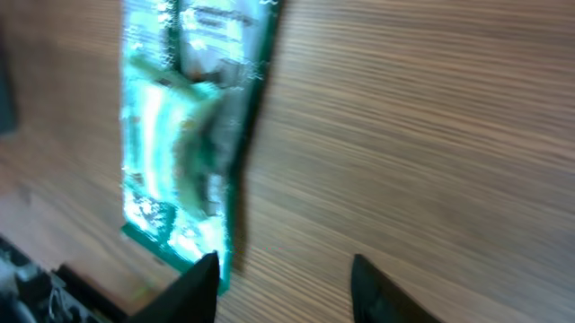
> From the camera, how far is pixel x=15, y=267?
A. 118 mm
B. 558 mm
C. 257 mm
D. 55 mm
B.
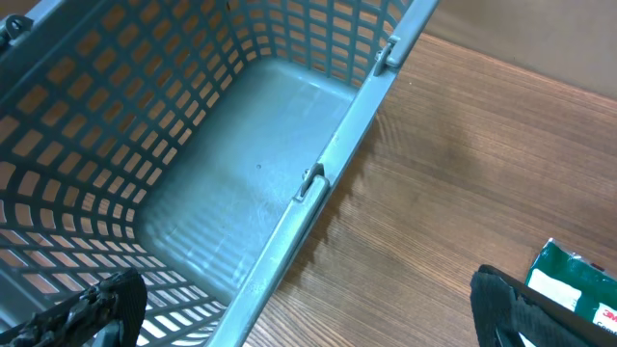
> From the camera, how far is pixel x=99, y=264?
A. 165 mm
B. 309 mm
B.
